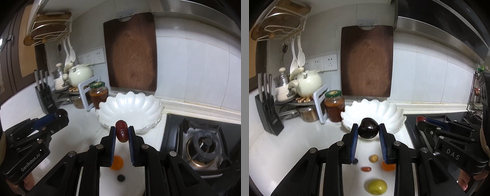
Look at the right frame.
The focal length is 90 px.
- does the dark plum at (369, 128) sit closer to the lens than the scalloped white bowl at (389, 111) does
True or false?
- True.
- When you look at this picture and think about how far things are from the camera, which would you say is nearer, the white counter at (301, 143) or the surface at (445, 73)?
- The white counter at (301, 143), it seems.
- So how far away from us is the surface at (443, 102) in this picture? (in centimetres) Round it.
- Its depth is about 52 cm.
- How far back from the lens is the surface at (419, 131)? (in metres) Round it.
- Roughly 0.37 m.
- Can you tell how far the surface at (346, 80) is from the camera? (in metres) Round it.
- About 0.47 m.
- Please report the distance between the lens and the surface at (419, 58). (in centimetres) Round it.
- The camera is 42 cm from the surface at (419, 58).
